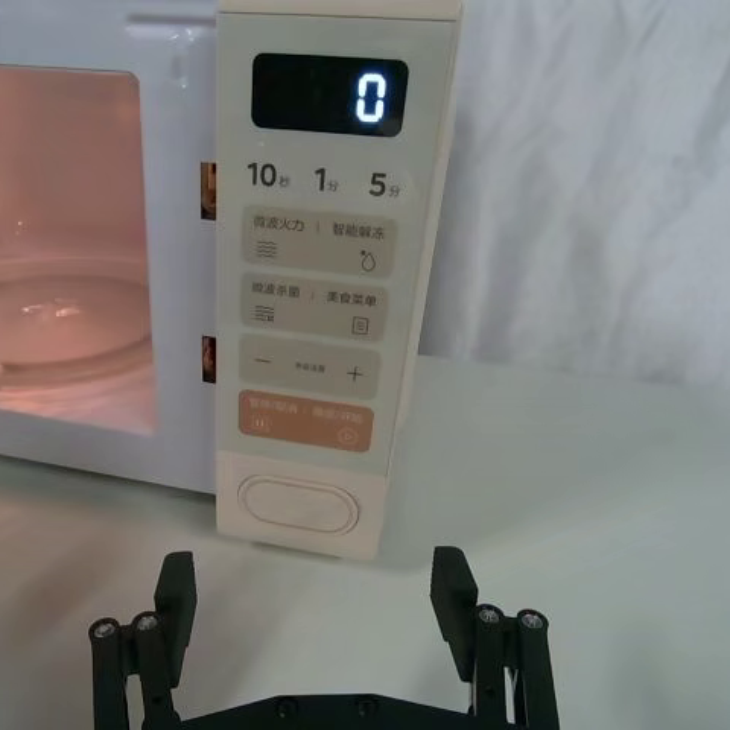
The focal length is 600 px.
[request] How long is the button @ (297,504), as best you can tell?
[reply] Taking its longest dimension, the button @ (297,504) measures about 2.2 in.
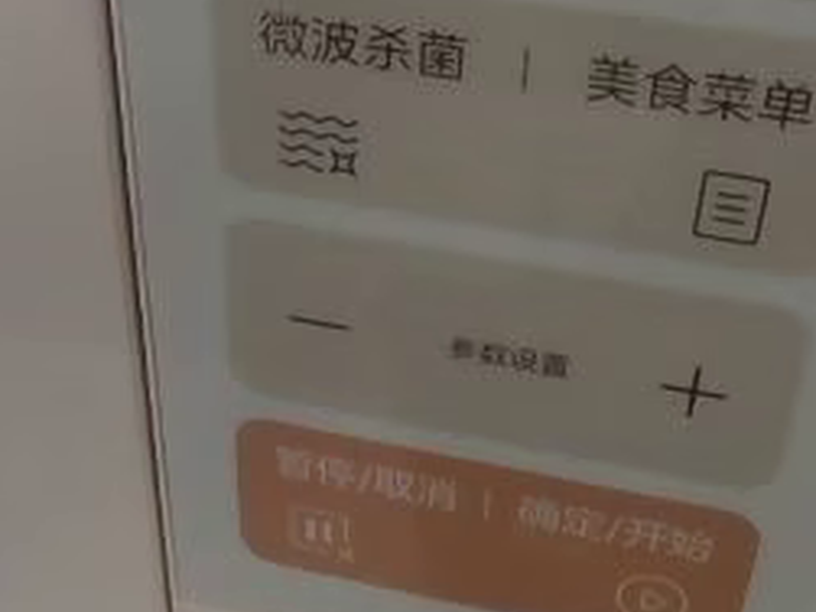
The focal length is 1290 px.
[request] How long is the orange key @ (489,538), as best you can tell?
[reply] Taking its longest dimension, the orange key @ (489,538) measures about 2.3 in.
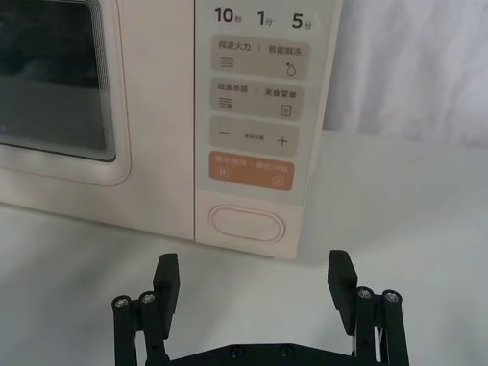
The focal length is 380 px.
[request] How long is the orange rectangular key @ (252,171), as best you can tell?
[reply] Taking its longest dimension, the orange rectangular key @ (252,171) measures about 2.3 in.
